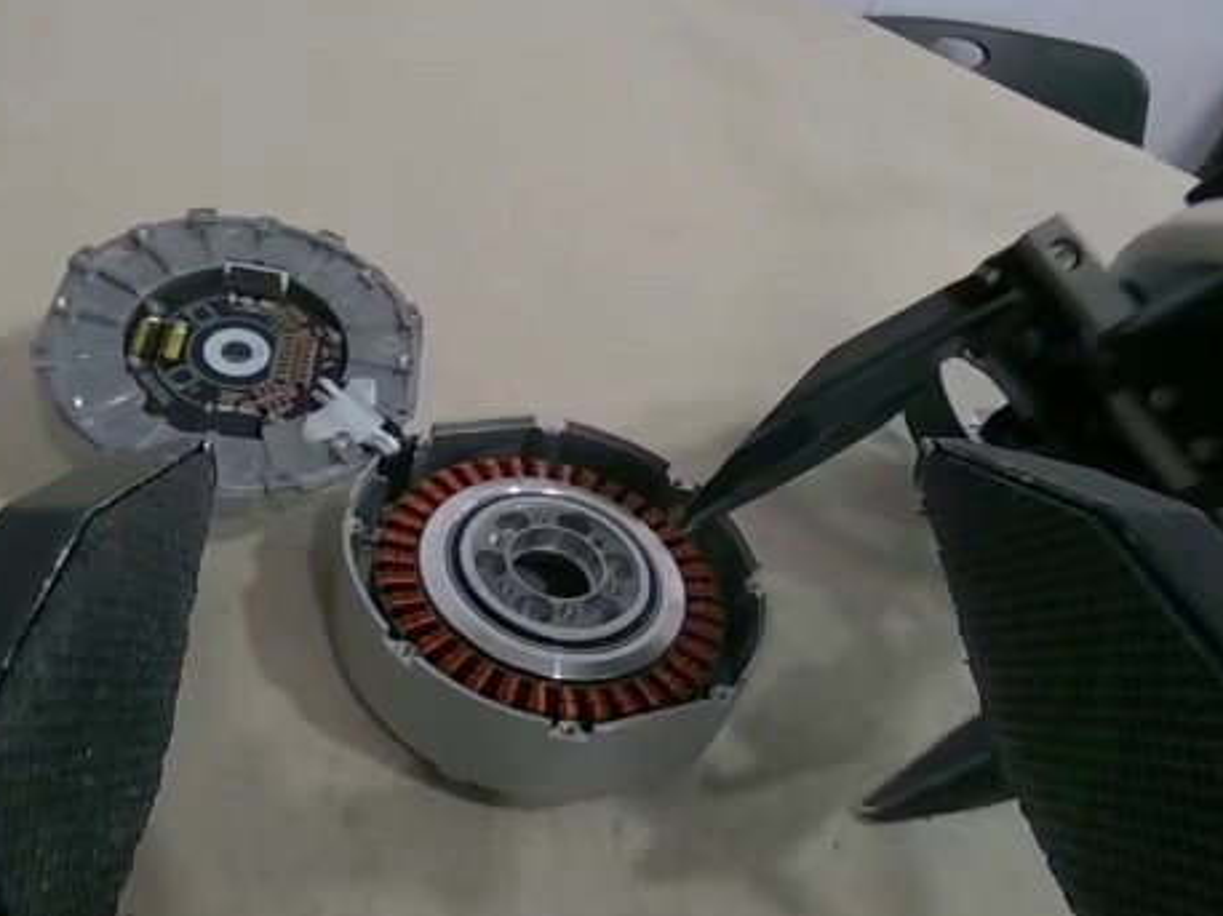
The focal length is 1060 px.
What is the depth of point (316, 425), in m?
0.216
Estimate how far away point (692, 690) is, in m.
0.200
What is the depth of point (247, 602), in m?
0.225
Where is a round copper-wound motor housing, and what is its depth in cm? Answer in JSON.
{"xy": [540, 634], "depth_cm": 20.1}
